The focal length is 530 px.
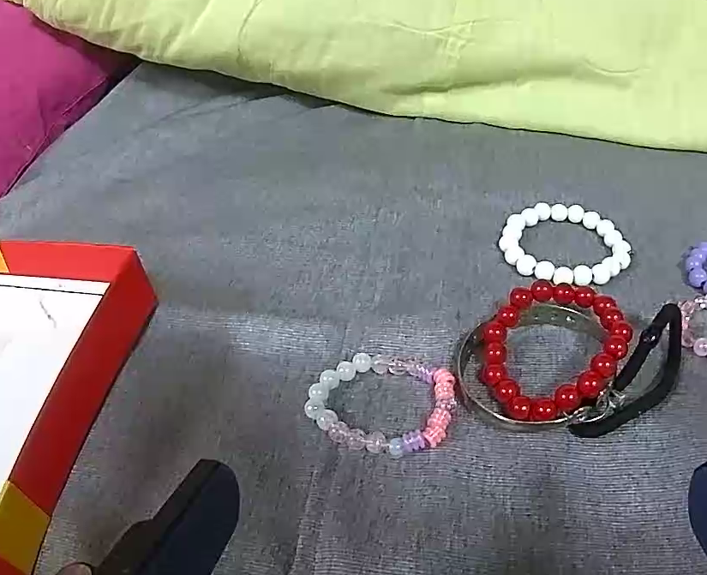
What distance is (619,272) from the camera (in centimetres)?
22.6

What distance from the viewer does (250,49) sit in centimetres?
35.8

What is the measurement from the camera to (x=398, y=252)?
0.258m

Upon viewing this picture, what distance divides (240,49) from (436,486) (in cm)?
33.1

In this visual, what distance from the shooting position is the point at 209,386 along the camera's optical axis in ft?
0.682

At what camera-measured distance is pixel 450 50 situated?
1.113ft

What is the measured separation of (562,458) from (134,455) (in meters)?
0.159

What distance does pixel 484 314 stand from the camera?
0.726ft

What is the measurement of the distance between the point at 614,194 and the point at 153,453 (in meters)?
0.278

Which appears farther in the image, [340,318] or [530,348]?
[340,318]

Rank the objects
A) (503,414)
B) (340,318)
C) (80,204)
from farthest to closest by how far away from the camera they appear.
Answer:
(80,204)
(340,318)
(503,414)

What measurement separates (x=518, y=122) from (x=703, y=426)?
257 mm

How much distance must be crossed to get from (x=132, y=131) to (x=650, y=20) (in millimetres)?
439

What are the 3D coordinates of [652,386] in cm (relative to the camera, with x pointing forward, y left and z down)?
(17.9, -11.5, 3.9)

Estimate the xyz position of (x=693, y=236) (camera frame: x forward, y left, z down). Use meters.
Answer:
(0.248, -0.187, -0.031)

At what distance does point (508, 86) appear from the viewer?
0.351m

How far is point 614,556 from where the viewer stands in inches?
5.28

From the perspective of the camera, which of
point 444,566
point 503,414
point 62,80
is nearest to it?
point 444,566

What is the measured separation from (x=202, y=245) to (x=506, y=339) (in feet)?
0.548

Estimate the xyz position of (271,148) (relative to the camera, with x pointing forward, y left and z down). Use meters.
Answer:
(0.350, 0.058, -0.094)

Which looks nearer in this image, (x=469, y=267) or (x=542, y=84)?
(x=469, y=267)

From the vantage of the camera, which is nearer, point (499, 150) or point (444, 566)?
point (444, 566)

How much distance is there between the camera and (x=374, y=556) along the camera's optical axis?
0.148 metres
